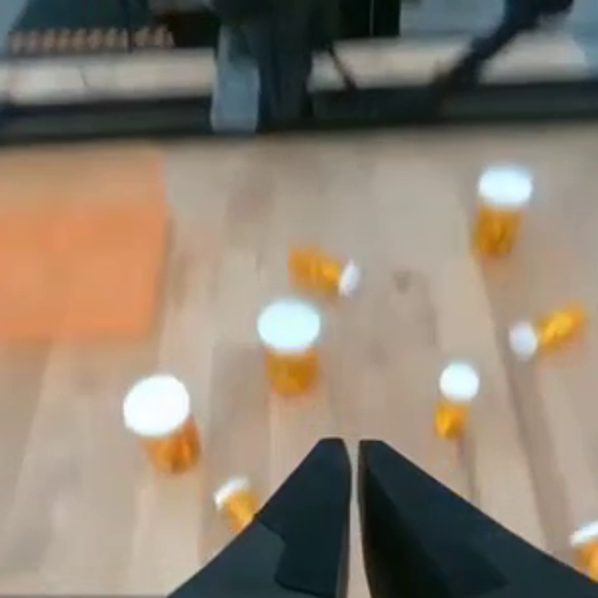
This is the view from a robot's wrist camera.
Input: Suppose the white cap at (158, 400) gets towed away from the bottle at (327, 276). Which side of the white cap at (158, 400) is at the front, right or left?
Output: Left
Input: After swapping the positions of the white cap at (158, 400) and the bottle at (327, 276) in an editor, which side of the bottle at (327, 276) is the white cap at (158, 400) on, left or right?
Output: Right
